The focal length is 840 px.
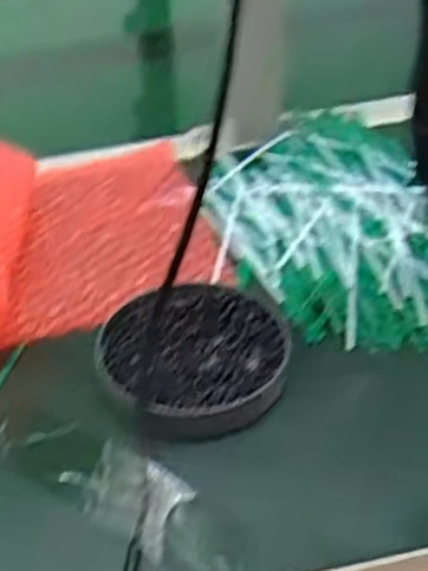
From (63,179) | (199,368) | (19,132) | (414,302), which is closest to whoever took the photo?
(199,368)

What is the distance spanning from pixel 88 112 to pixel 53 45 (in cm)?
14.3

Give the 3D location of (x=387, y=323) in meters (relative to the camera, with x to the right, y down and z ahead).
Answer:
(0.110, 0.025, 0.548)

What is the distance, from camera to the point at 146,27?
111.0cm

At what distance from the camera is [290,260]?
0.60 m

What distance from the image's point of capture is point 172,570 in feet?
1.34

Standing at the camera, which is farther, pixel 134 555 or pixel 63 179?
pixel 63 179

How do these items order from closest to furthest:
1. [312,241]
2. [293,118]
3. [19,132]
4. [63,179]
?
[312,241]
[63,179]
[293,118]
[19,132]

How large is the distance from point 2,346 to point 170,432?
135mm

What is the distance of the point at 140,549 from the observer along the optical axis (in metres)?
0.41

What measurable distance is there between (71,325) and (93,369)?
2.27 inches

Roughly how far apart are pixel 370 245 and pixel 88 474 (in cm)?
26.9

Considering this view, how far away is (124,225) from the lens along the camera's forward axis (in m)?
0.64

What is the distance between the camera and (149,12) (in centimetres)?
109.1

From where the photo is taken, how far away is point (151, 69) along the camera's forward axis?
118.2 cm

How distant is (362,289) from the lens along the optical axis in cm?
57.0

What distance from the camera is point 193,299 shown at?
0.54 meters

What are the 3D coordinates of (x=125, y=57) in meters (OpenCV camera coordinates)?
(-0.119, -0.304, 1.160)

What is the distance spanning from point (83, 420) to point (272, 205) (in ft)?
0.82

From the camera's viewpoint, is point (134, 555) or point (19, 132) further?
point (19, 132)

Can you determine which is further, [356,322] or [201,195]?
[201,195]

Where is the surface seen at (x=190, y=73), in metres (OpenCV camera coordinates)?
(-0.033, -0.291, 1.200)

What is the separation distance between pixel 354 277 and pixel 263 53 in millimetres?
779
